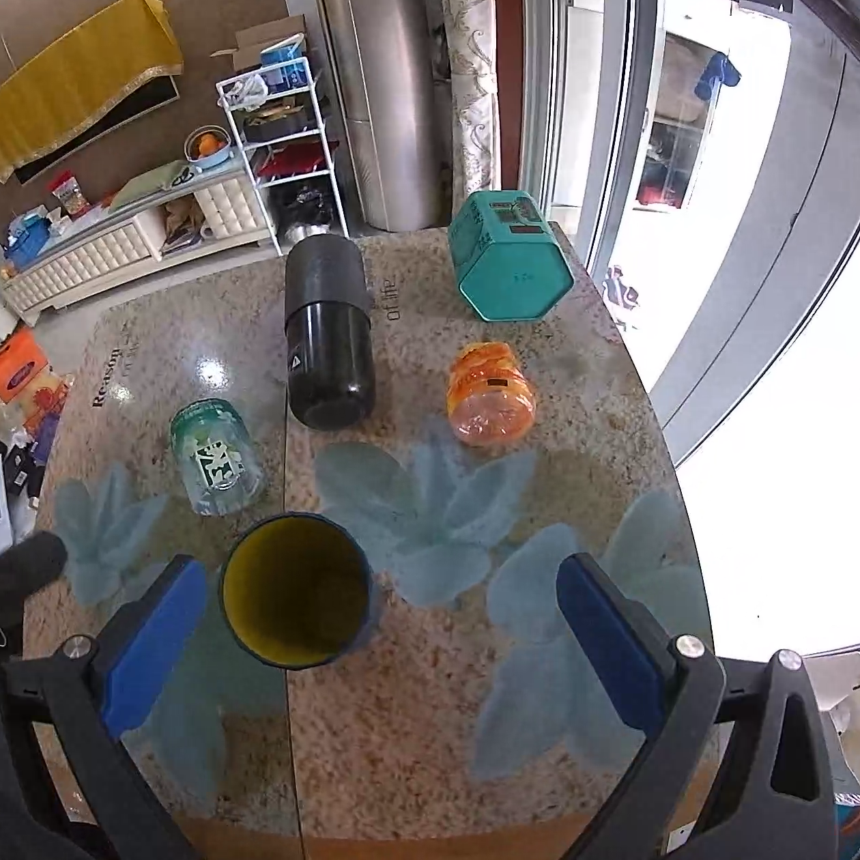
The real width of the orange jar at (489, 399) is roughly 0.062m.
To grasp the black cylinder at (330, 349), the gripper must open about 0.068m.
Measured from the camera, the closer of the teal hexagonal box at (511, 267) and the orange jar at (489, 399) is the orange jar.
